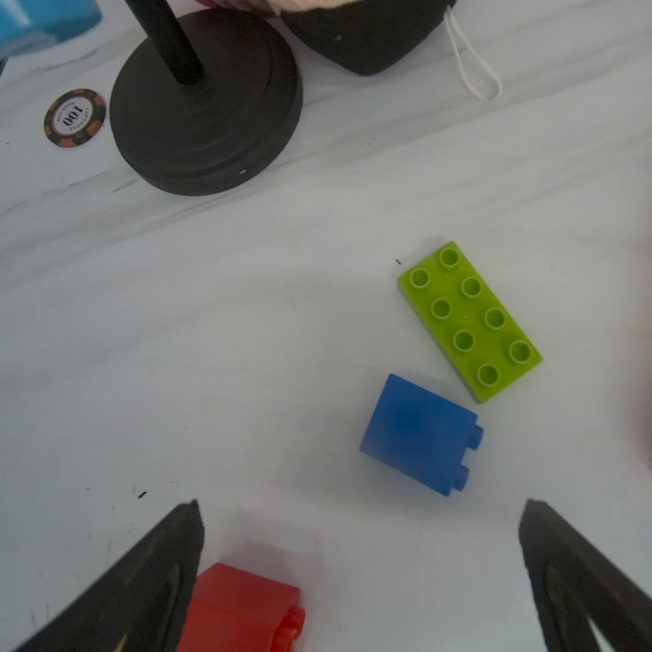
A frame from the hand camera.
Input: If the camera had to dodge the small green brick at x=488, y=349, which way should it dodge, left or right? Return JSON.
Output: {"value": "left"}
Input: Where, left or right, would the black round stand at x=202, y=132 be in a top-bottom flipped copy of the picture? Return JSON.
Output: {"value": "left"}
